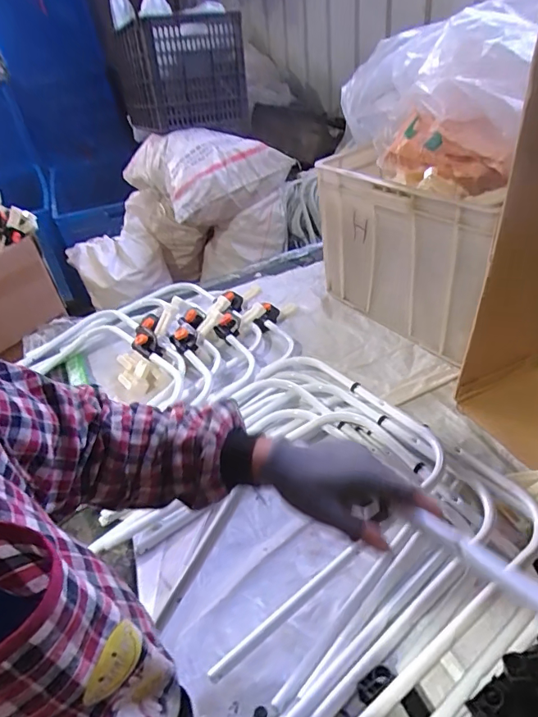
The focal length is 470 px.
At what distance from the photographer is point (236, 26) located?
1.724m

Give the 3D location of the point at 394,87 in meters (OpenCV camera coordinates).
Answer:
(0.262, -0.567, 0.987)

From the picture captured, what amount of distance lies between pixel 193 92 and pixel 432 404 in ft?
5.189

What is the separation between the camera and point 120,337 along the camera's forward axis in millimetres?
1112

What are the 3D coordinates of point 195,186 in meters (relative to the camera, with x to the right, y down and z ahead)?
(-0.254, -0.595, 1.633)

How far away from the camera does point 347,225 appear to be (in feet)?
3.459

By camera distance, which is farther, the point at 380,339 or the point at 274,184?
the point at 274,184

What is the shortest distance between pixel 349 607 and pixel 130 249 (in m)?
1.516

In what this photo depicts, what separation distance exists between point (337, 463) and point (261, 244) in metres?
1.507

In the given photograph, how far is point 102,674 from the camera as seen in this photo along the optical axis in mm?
219

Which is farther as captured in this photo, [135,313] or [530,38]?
[135,313]

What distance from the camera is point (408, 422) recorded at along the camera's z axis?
2.523 ft

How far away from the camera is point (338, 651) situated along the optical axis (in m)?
0.558

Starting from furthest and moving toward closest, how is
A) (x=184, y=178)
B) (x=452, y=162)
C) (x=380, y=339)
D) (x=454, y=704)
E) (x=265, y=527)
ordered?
(x=184, y=178) > (x=380, y=339) > (x=452, y=162) > (x=265, y=527) > (x=454, y=704)

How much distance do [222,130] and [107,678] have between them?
6.331 ft

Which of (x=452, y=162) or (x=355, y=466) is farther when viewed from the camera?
(x=452, y=162)

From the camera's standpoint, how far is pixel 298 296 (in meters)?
1.247

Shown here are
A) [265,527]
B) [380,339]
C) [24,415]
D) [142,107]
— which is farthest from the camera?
[142,107]

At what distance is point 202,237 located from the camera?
1.966 m

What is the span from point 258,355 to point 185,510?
414mm

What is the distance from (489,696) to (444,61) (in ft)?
2.985

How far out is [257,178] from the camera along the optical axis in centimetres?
167.8

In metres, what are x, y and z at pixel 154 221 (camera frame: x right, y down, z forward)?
(-0.454, -0.542, 1.873)
